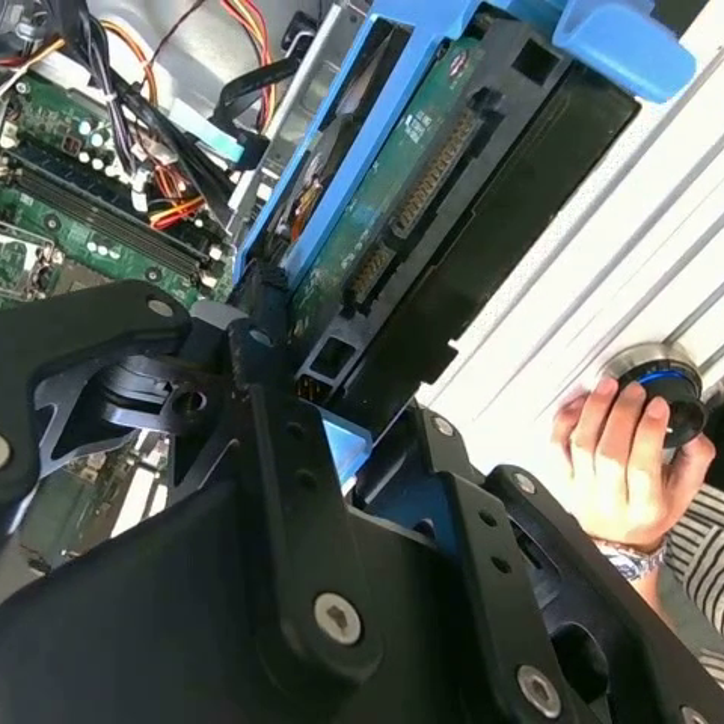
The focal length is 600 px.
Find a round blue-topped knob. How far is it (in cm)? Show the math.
Location: (668, 385)
Edges: (630, 346), (697, 435)
Apparent size = √((697 − 630)² + (435 − 346)²) = 111 px
Physical size ≈ 7.6 cm
Distance from the camera = focal length × physical size ÷ apparent size = 600 × 7.6 ÷ 111 = 41.1 cm
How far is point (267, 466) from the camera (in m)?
0.079
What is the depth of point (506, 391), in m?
0.471
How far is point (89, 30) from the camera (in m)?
0.285
